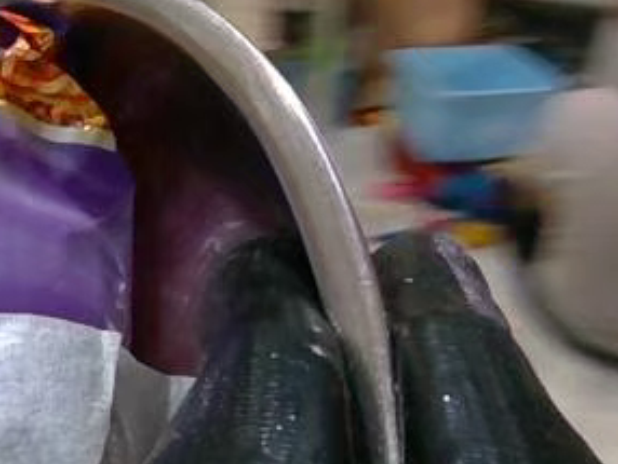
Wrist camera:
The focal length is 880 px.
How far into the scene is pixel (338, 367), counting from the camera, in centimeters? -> 7
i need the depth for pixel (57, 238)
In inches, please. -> 4
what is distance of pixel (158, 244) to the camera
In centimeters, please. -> 12
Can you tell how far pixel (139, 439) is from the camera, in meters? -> 0.10
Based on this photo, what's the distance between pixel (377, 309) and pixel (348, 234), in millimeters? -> 9
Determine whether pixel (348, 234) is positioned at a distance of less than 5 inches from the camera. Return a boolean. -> True
